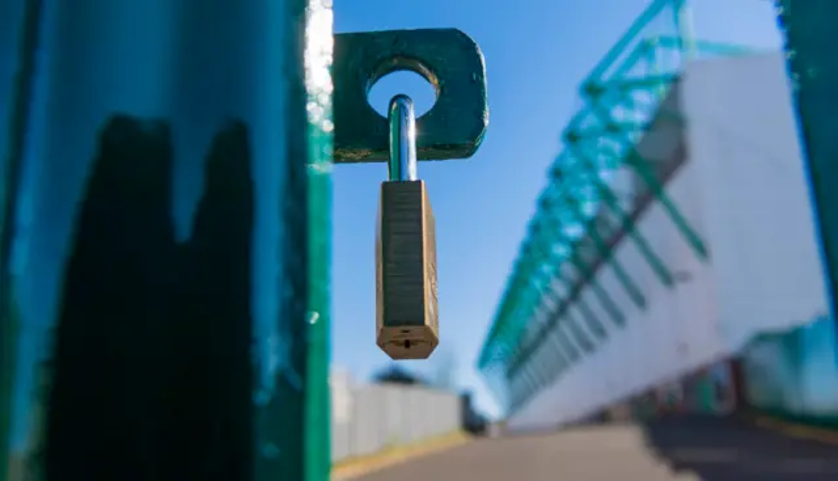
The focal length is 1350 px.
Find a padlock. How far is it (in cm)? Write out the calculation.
Position in the image: (405, 248)
Endpoints: (402, 96), (407, 358)
Apparent size = √((407 - 402)² + (358 - 96)²) = 262 px
True size ≈ 7.1 cm
Distance = focal length · true size / apparent size = 1350 · 7.1 / 262 = 36.6 cm
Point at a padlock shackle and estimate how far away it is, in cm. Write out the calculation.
Position in the image: (402, 139)
Endpoints: (401, 95), (402, 180)
Apparent size = √((402 - 401)² + (180 - 95)²) = 85 px
True size ≈ 2.5 cm
Distance = focal length · true size / apparent size = 1350 · 2.5 / 85 = 39.7 cm
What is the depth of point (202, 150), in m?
0.335
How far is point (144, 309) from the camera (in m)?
0.331
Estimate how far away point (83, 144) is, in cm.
33.5
